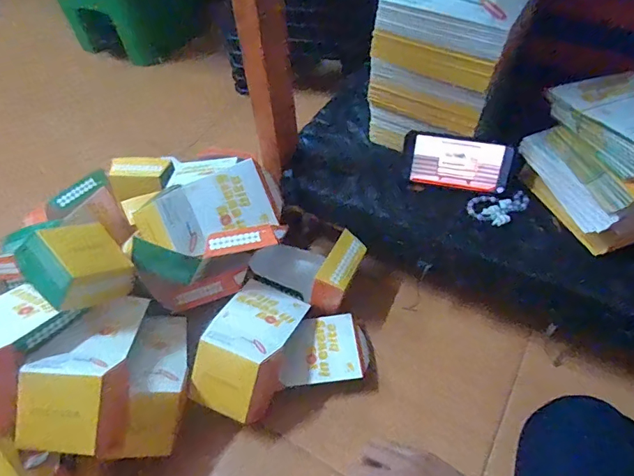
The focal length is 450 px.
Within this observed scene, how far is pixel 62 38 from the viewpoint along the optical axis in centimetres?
128.5

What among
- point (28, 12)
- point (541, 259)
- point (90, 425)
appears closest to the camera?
point (90, 425)

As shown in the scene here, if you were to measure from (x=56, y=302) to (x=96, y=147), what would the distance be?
65.8cm

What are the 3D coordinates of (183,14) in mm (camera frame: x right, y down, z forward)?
(-353, -592, 1188)

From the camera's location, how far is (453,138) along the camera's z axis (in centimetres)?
67.0

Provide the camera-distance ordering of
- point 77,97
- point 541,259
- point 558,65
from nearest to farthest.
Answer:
1. point 541,259
2. point 558,65
3. point 77,97

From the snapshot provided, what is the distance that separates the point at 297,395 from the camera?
652 mm

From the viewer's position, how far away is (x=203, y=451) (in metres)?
0.609

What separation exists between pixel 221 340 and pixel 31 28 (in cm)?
127.2

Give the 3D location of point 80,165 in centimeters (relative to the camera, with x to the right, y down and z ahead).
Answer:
(-55.6, -17.0, 105.6)

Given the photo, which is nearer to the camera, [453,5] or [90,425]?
[90,425]

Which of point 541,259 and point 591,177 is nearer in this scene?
point 591,177

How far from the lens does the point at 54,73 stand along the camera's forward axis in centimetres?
119.2

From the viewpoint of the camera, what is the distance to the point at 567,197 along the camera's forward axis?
1.978ft

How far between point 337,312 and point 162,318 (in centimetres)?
26.5

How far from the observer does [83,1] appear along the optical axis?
1202 mm

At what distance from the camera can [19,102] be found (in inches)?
45.24

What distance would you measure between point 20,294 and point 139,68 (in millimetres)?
860

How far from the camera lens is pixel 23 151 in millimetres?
1064

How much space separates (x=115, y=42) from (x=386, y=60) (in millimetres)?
949

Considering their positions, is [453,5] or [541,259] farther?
[541,259]

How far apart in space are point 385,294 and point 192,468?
372mm

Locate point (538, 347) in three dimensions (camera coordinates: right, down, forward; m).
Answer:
(0.327, 0.162, 0.663)
